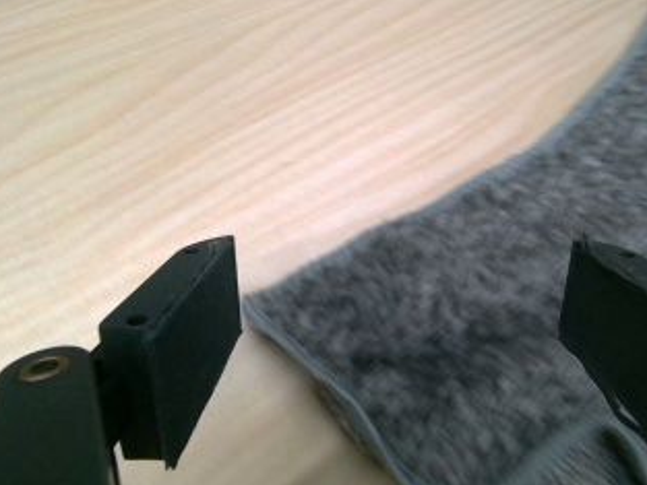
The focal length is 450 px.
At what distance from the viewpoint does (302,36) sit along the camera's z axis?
20.7cm

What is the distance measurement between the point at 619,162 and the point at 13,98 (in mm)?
244

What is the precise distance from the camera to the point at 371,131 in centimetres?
17.9

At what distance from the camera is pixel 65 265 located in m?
0.151

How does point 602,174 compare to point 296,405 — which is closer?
point 296,405

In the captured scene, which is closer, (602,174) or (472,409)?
(472,409)

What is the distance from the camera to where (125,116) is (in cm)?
18.1

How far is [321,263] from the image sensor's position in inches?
5.94

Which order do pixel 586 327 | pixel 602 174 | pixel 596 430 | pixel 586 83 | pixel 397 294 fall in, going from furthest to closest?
pixel 586 83, pixel 602 174, pixel 397 294, pixel 596 430, pixel 586 327

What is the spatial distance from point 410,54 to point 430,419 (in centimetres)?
15.8

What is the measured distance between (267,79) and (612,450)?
178 mm

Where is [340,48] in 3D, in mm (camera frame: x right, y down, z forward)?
(8, -89, 203)

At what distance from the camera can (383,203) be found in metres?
0.163

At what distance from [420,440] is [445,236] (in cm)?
6.8

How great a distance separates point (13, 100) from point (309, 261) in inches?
5.35

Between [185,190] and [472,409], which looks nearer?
[472,409]

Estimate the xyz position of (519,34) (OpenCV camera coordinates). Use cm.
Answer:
(9.7, -10.3, 21.2)

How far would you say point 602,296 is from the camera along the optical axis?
8.0 cm

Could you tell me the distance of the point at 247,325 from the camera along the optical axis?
0.141 metres

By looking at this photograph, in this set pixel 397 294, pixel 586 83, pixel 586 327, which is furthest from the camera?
pixel 586 83

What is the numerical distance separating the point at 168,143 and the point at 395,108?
0.092 meters

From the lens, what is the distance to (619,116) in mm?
186

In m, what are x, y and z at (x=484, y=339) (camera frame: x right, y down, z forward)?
(0.051, 0.031, 0.138)
